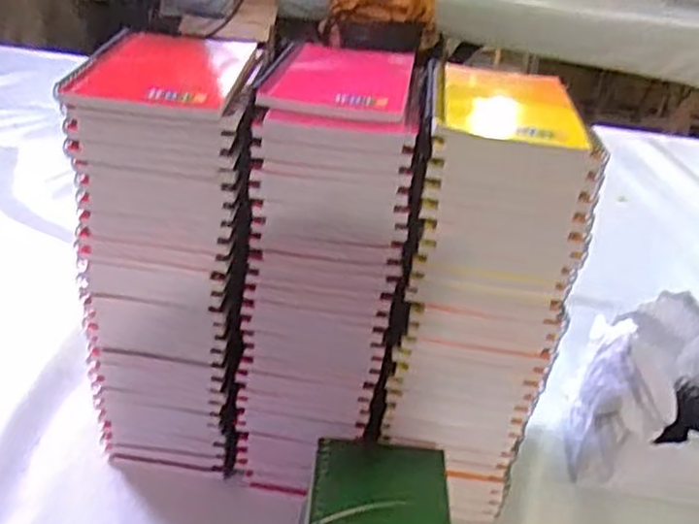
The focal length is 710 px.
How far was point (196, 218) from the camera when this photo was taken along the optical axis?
399mm

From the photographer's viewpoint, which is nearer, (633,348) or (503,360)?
(503,360)

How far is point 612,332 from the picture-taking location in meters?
0.530

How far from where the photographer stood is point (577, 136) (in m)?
0.373

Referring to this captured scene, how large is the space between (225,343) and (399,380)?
0.368 ft

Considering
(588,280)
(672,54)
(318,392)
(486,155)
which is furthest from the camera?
(672,54)

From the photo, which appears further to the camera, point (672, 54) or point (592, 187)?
point (672, 54)

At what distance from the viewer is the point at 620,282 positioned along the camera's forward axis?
2.563 ft

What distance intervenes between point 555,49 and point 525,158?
2272 millimetres

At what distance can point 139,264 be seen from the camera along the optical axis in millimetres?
416

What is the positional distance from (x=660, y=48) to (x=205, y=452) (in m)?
2.277

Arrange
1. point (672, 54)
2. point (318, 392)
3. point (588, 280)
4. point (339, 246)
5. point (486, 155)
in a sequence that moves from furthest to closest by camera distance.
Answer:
point (672, 54)
point (588, 280)
point (318, 392)
point (339, 246)
point (486, 155)

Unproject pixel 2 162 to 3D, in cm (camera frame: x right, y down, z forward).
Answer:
(-44.2, -12.7, 90.7)

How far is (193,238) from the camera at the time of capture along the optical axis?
0.405 meters

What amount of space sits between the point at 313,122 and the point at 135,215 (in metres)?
0.112

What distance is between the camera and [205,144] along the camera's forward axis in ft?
1.231

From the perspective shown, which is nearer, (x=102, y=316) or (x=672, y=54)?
(x=102, y=316)

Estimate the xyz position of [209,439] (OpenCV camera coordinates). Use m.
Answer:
(-0.097, 0.123, 0.495)

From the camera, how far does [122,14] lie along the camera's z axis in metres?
1.923

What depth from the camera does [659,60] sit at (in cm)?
231.4

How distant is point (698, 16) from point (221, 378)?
2354mm

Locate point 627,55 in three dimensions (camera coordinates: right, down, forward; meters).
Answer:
(0.929, -0.689, 2.380)

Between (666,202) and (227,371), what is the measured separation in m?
0.757
